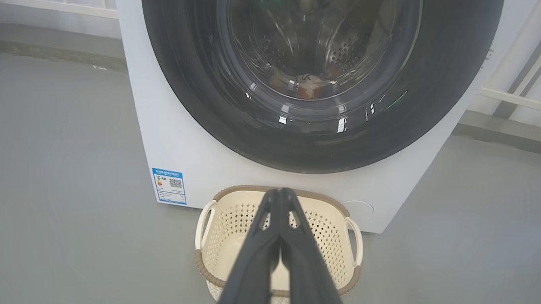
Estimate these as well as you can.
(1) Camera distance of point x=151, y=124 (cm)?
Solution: About 46.4 centimeters
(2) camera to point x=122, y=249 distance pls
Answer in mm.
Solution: About 510 millimeters
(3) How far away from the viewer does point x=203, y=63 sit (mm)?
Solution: About 372 millimeters
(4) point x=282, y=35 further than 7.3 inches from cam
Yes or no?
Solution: Yes
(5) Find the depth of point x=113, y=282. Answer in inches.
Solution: About 17.9 inches
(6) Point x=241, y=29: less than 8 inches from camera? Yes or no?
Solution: No
